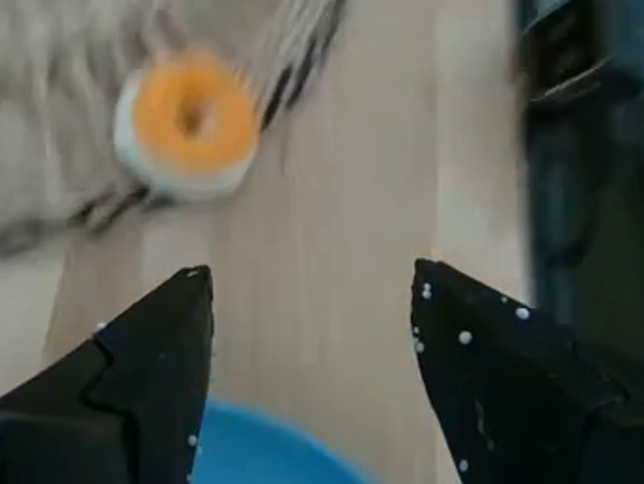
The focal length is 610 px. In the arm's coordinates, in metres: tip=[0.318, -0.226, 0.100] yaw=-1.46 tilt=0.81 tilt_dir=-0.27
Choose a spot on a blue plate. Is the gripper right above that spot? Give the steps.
Blue plate: at (260, 464)
Going straight down, the gripper lands at: (170, 342)
Offset right in the image: about 0.024 m
Offset up in the image: about -0.037 m
Image right, in the arm's axes = (cos(yaw), sin(yaw)) = (cos(-1.46), sin(-1.46)) = (0.111, -0.994)
Image up, in the arm's axes = (-sin(yaw), cos(yaw)) = (0.994, 0.111)
Move = offset right * image right + offset up * image up = 0.024 * (0.111, -0.994) + (-0.037) * (0.994, 0.111) = (-0.034, -0.028) m
Goal = tip + move = (0.318, -0.226) + (-0.034, -0.028) = (0.284, -0.254) m
Distance to move = sqrt((-0.034)^2 + (-0.028)^2) = 0.044 m
Lined up (within 0.02 m)? 0.044 >= 0.02, so no
